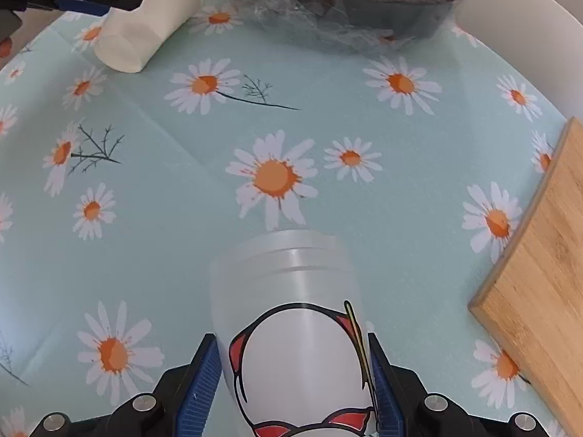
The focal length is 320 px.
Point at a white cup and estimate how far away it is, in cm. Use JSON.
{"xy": [284, 294], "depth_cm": 9.1}
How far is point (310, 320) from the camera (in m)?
0.09
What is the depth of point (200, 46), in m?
0.23
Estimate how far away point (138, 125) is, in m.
0.22
